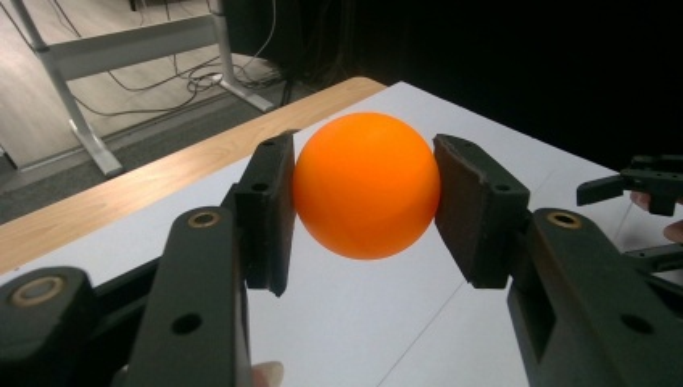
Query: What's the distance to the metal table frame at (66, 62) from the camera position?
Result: That's 143.6 centimetres.
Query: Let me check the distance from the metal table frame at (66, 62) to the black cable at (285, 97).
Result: Just about 100.9 centimetres.
